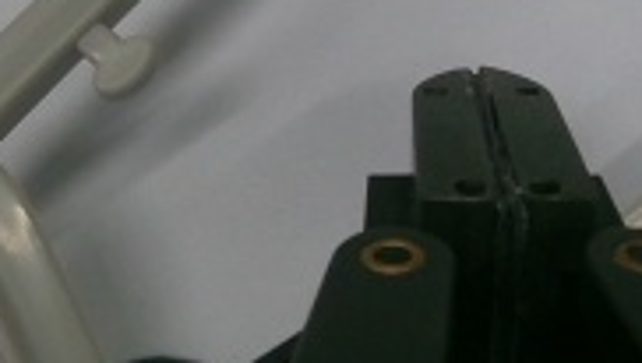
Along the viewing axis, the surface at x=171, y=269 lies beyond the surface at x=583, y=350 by 0.04m.
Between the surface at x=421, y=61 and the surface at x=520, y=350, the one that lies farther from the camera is the surface at x=421, y=61.
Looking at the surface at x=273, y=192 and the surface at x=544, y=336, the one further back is the surface at x=273, y=192.
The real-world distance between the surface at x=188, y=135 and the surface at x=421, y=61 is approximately 0.04m.
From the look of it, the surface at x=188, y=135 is 0.12m from the camera.
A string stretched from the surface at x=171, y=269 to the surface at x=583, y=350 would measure 0.06m.
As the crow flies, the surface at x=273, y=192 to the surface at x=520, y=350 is 0.05m.
